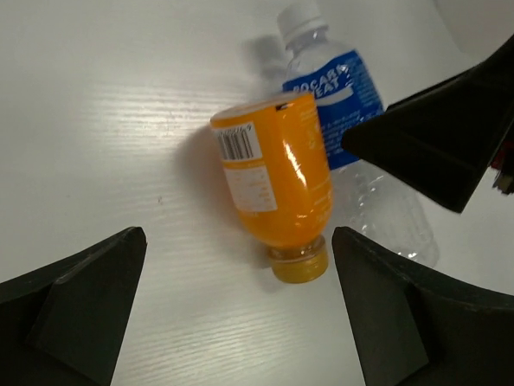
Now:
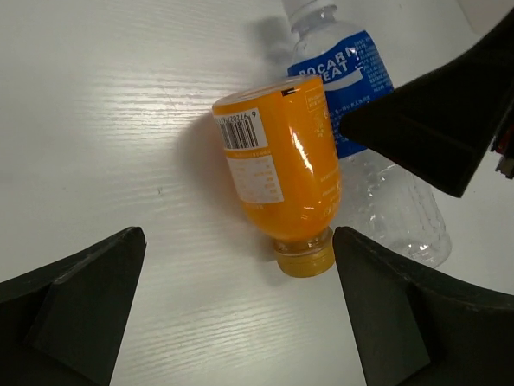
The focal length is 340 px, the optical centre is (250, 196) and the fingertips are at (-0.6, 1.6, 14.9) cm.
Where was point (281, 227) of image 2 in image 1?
[275, 234]
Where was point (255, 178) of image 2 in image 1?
[250, 188]
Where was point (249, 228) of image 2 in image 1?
[245, 236]
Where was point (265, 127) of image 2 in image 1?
[260, 140]
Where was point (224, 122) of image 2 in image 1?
[221, 135]
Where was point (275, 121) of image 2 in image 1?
[269, 134]
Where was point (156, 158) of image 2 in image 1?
[156, 168]
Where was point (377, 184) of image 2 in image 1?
[367, 194]
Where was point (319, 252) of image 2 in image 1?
[312, 258]
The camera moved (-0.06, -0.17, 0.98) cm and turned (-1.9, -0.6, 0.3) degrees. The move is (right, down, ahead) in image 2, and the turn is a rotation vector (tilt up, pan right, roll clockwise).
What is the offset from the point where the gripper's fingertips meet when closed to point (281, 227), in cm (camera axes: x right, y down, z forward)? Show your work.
Same point in image 1: (275, 234)
Lens distortion: small
Without the rotation = (275, 234) rotated by (1.9, 0.6, -0.3) degrees = (279, 223)
Disparity in y = 223 - 227 = -4 px, too small to triangulate
Depth ≈ 19.2 cm
Right of the camera = (x - centre x) · depth / focal length = (281 - 250) · 19.2 / 340 = 1.8 cm
Down from the camera = (y - centre y) · depth / focal length = (227 - 196) · 19.2 / 340 = 1.8 cm
From the fingertips = (right, down, depth) - fingertips = (1.8, 1.8, 19.2) - (-0.6, 1.6, 14.9) = (2.4, 0.2, 4.3) cm
If I closed now, would that point be between the fingertips? no
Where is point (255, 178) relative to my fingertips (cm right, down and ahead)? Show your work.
Same point in image 1: (250, 188)
Lens distortion: small
Without the rotation = (250, 188) rotated by (1.9, 0.6, -0.3) degrees = (253, 177)
Disparity in x = 253 - 255 = -2 px, too small to triangulate
Depth ≈ 18.5 cm
Right of the camera = (x - centre x) · depth / focal length = (255 - 250) · 18.5 / 340 = 0.3 cm
Down from the camera = (y - centre y) · depth / focal length = (178 - 196) · 18.5 / 340 = -1.0 cm
From the fingertips = (right, down, depth) - fingertips = (0.3, -1.0, 18.5) - (-0.6, 1.6, 14.9) = (0.9, -2.6, 3.6) cm
If I closed now, would that point be between the fingertips? no
